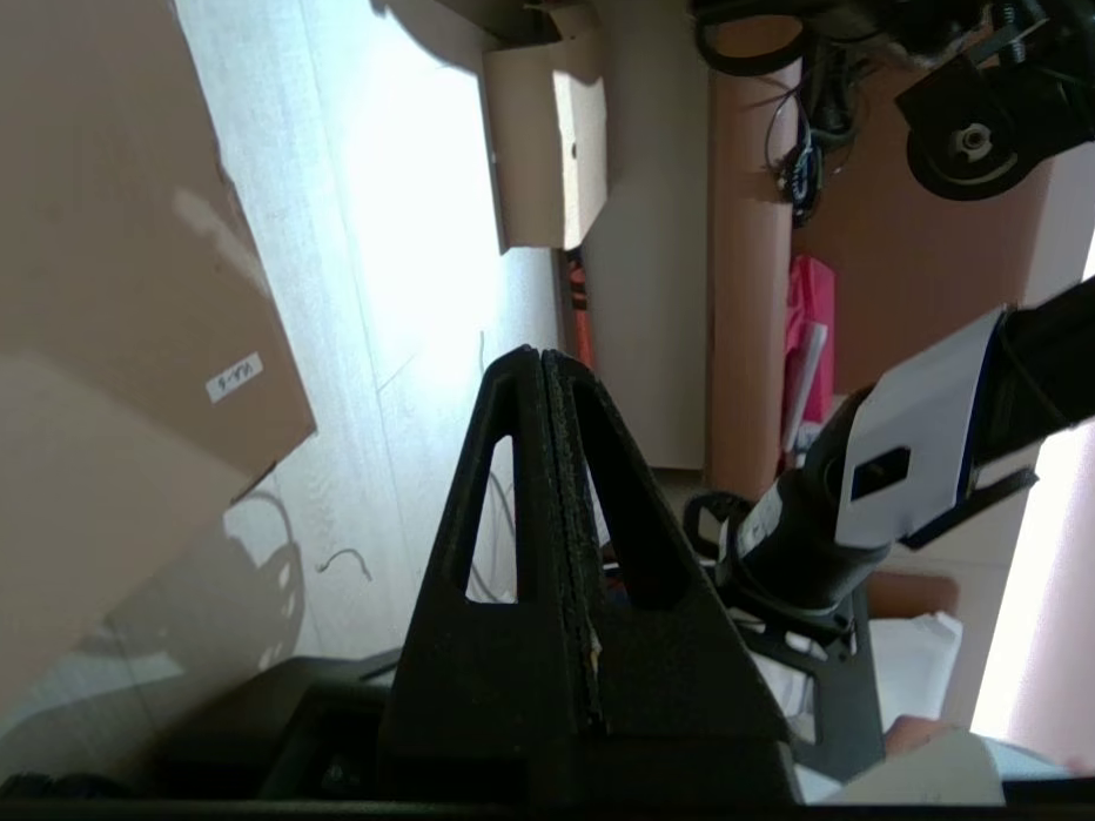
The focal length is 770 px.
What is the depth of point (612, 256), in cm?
140.4
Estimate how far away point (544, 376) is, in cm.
10.3
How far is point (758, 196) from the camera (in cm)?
124.7
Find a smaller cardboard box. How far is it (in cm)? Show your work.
Position in the image: (549, 139)
Opposite edges: (539, 44), (555, 249)
Size in pixels = sqrt((555 - 539)^2 + (249 - 44)^2) = 206 px
True size ≈ 28.4 cm
Depth = focal length * true size / size in pixels = 770 * 28.4 / 206 = 106.2 cm
